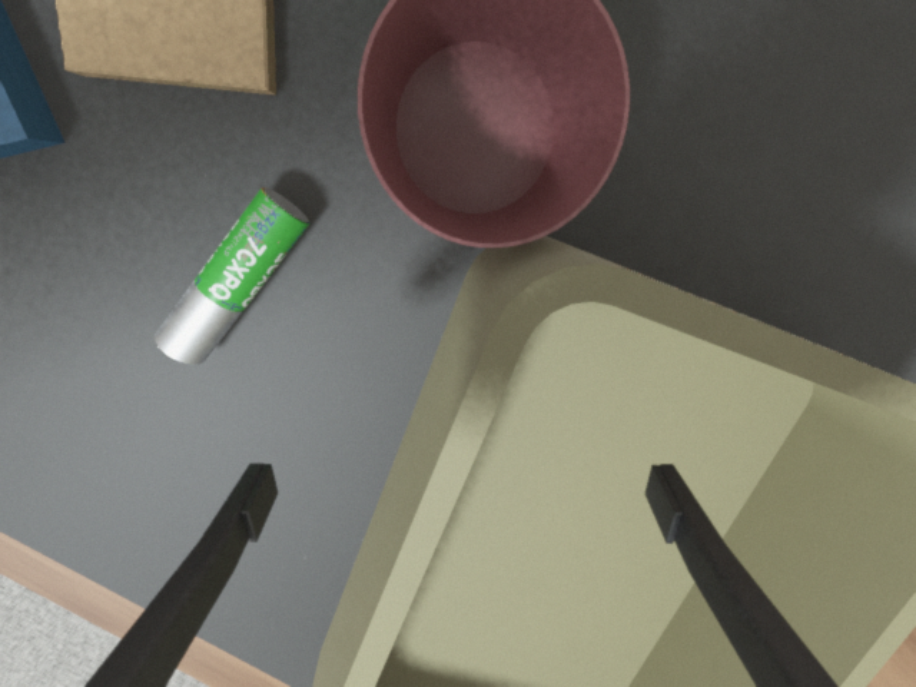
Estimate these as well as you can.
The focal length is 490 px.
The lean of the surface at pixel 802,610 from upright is 0 deg.
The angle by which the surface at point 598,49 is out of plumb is 3 deg.
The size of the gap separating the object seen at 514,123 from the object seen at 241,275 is 3.5 centimetres.
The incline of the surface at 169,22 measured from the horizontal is 0 deg.
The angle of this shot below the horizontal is 72 deg.
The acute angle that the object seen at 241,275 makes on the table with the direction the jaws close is 49 deg.
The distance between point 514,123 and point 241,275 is 10.3 centimetres.
